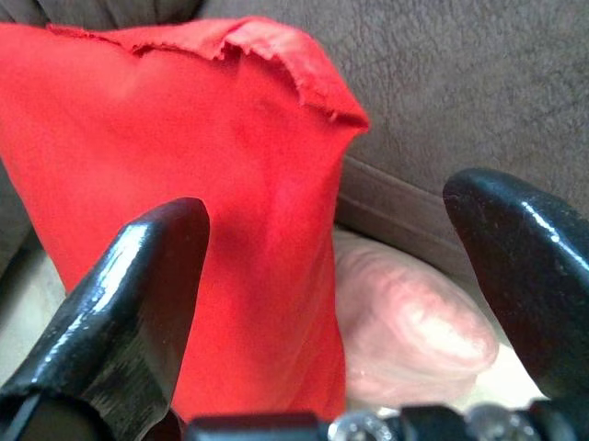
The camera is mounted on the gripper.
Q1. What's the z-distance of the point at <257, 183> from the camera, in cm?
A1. Looks like 10.5cm.

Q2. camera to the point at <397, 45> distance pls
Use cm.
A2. Estimated at 15.7cm.

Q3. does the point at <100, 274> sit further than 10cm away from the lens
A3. no

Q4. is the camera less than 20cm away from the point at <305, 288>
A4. yes

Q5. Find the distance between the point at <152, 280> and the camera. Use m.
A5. About 0.065m.

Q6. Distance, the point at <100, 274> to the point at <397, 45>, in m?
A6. That's roughly 0.147m.

